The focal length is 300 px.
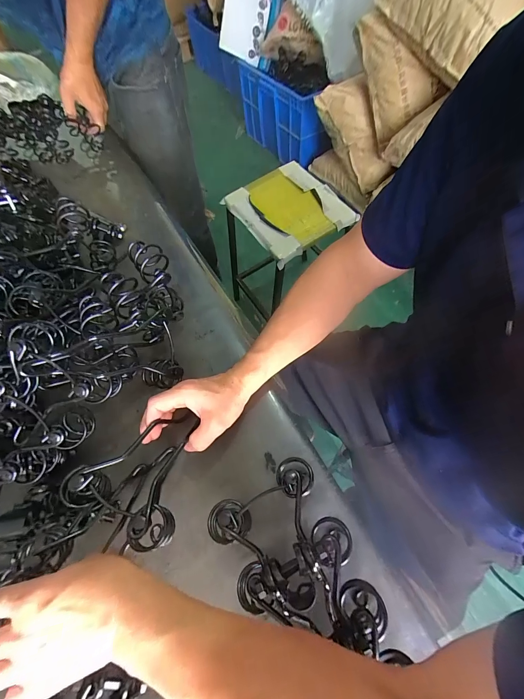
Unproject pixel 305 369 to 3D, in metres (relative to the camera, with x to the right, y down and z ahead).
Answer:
(0.080, 0.038, 0.548)

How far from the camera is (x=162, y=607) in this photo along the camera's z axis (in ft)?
0.762

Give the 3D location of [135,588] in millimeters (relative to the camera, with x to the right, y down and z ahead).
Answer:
(-105, 198, 245)

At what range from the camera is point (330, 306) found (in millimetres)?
395

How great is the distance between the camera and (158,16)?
0.622 meters

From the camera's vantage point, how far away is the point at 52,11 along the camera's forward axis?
0.531 m

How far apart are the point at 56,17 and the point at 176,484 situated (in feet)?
2.771

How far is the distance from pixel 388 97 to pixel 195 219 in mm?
860

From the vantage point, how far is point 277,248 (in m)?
0.845

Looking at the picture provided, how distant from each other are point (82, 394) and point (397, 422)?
44.0 cm

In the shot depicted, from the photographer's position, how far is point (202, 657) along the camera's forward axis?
0.201m

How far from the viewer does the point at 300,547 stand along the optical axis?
289mm

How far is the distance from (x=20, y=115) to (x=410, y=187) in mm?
814

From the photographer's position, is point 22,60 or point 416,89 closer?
point 22,60

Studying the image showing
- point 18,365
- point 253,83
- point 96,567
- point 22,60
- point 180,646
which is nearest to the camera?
point 180,646

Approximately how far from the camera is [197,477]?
39.6cm

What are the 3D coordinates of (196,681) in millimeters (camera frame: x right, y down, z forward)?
(-43, 217, 194)

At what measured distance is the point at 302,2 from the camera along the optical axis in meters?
1.417

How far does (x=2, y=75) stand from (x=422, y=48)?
4.238ft

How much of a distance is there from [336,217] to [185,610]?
35.52 inches

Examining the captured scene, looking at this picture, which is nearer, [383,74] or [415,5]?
[415,5]

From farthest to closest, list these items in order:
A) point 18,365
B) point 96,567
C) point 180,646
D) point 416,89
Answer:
point 416,89 → point 18,365 → point 96,567 → point 180,646

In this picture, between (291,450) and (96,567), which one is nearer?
(96,567)
